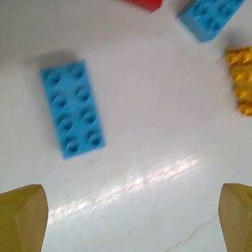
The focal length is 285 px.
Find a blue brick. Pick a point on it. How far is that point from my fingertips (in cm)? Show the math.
Where the fingertips would meet: at (132, 199), depth ≈ 9.4 cm
Blue brick: at (73, 108), depth ≈ 19.5 cm
Ahead = object depth - fingertip depth = 19.5 - 9.4 = 10.1 cm
Right of the fingertips ≈ -3.9 cm
Down from the fingertips ≈ -2.4 cm
Straight-line distance = √(ahead² + right² + down²) = √(10.1² + (-3.9)² + (-2.4)²) = 11.1 cm
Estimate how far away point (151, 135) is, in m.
0.24
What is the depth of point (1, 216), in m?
0.07
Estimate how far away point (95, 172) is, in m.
0.22
